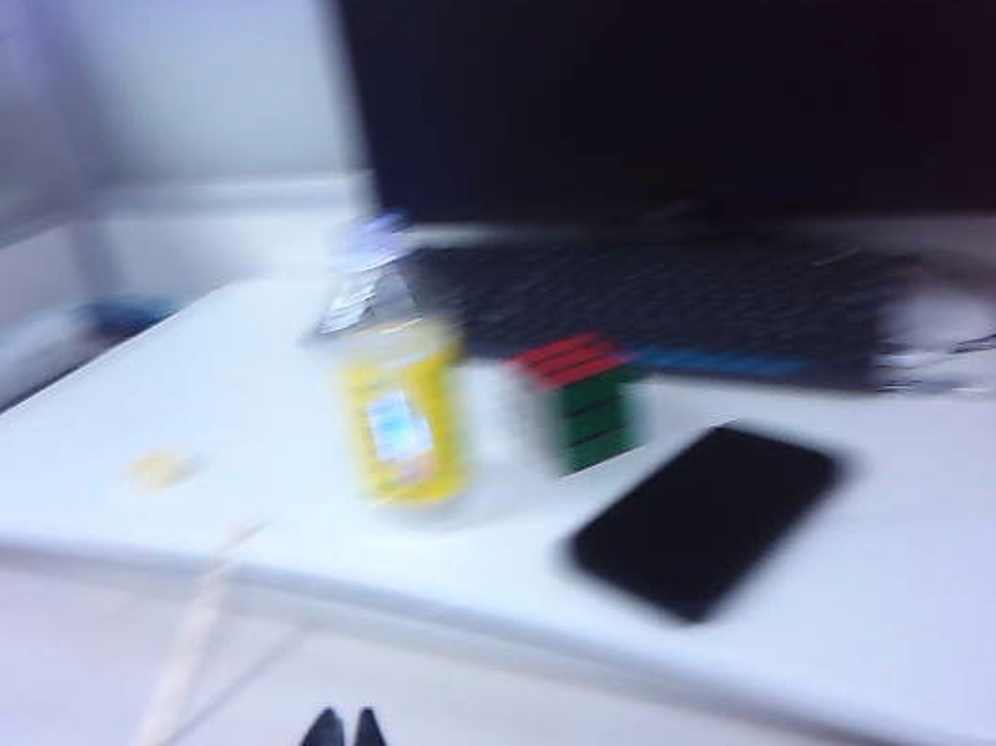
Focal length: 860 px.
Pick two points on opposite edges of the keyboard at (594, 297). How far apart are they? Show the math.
Physical span ≈ 36.1 cm
Edge pixels: (419, 283), (885, 322)
Span in pixels = sqrt((885 - 419)^2 + (322 - 283)^2) = 468 px
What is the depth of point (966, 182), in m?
0.561
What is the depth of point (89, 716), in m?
0.470
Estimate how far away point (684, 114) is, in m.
0.620
